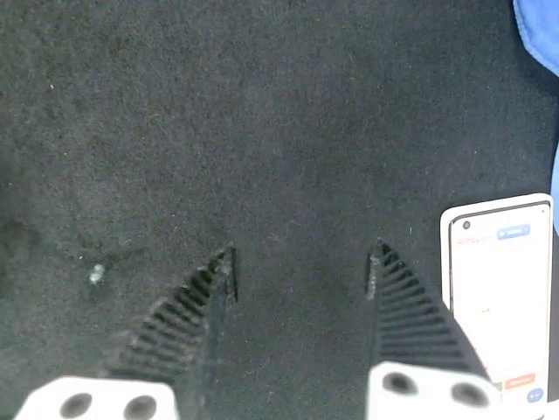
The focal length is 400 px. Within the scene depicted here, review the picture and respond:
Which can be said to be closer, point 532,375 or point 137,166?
point 137,166

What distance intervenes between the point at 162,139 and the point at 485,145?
18.2 cm

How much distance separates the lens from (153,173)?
0.657 ft

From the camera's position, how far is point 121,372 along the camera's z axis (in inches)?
3.31

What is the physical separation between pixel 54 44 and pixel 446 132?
208 millimetres

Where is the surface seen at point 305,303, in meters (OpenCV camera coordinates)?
(0.017, 0.056, 0.227)

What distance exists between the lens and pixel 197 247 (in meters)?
0.21

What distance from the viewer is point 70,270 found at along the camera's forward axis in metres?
0.20

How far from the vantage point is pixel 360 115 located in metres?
0.22

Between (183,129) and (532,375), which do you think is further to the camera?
(532,375)

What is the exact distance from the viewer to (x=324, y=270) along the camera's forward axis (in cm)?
22.6

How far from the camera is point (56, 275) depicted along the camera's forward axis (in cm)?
19.9

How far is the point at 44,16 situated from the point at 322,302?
201 mm

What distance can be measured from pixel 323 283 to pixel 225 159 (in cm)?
9.0

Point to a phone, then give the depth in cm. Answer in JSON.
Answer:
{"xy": [499, 297], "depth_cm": 24.4}

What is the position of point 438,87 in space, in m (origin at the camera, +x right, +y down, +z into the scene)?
(0.091, -0.066, 0.222)

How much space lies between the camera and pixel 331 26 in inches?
8.08
